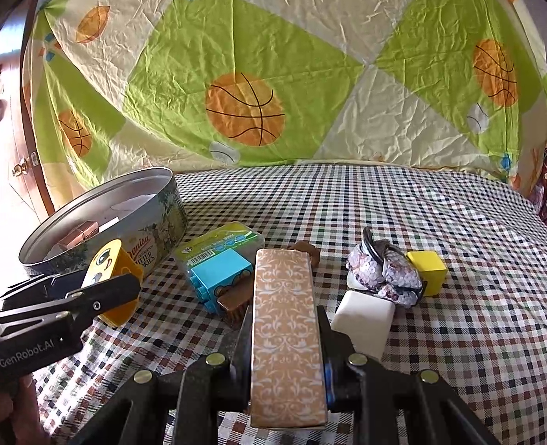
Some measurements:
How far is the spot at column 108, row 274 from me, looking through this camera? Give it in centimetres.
13.2 cm.

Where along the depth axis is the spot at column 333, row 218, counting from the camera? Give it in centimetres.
28.5 cm.

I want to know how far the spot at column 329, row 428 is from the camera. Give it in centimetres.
9.0 cm.

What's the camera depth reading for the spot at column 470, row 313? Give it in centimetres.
13.4 cm.

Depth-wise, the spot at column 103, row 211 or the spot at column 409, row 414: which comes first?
The spot at column 409, row 414.

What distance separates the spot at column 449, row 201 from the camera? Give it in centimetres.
29.9 cm.

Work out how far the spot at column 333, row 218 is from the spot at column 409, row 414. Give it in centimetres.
24.6 cm.

